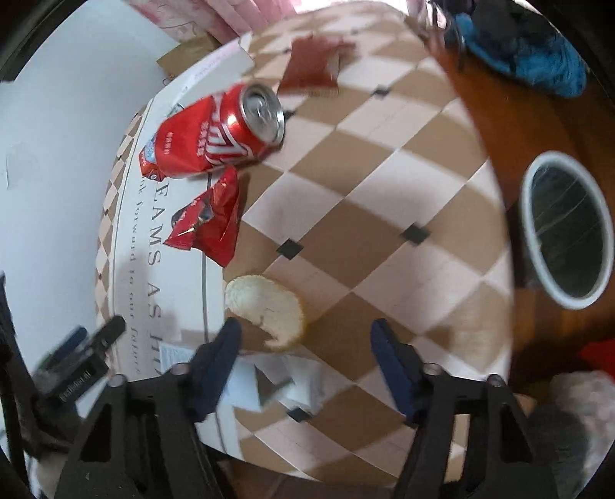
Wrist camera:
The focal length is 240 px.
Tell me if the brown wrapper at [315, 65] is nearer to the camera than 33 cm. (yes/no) yes
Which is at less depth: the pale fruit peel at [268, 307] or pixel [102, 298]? the pale fruit peel at [268, 307]
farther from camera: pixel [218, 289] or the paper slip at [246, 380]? pixel [218, 289]
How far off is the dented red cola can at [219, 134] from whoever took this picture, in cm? around 14.0 cm
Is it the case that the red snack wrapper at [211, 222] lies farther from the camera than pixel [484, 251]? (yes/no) yes
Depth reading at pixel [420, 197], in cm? around 12.3 cm
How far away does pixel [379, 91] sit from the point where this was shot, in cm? around 13.9 cm
